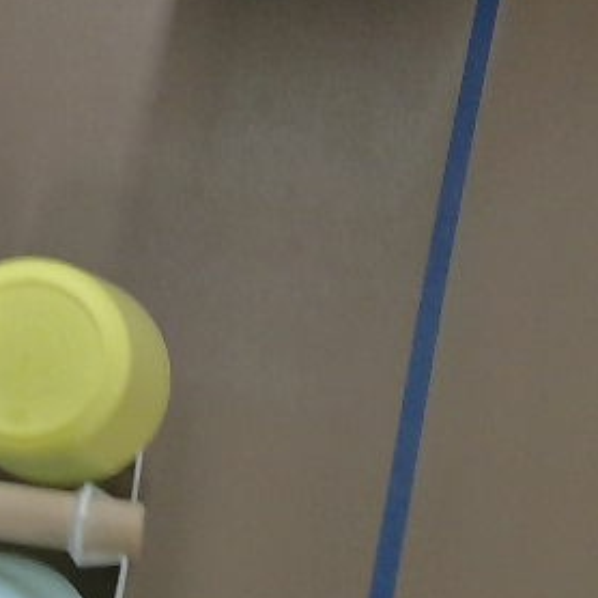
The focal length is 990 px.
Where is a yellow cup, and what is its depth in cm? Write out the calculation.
Pixel: (50, 368)
Endpoints: (1, 465), (95, 276)
Size in pixels = sqrt((95 - 1)**2 + (465 - 276)**2) = 211 px
Actual size ~ 6.1 cm
Depth = focal length * actual size / size in pixels = 990 * 6.1 / 211 = 28.6 cm
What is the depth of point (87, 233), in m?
0.450
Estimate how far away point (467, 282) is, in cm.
44.0
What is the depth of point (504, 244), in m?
0.444
